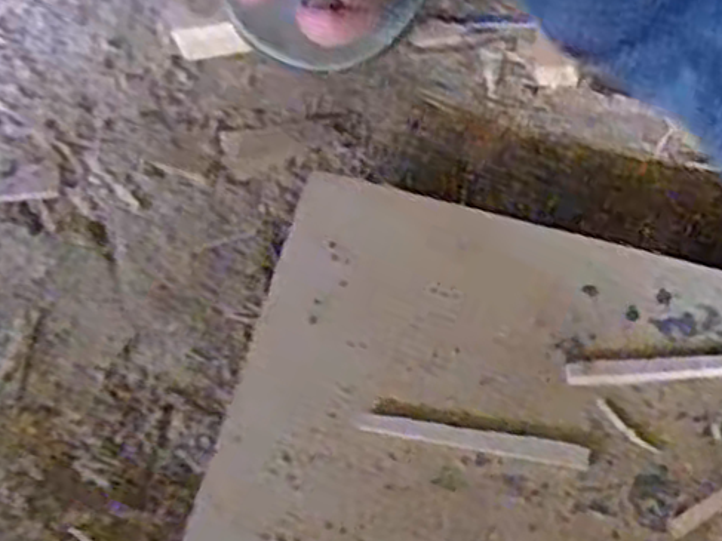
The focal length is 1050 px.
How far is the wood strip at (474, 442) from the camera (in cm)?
41.4
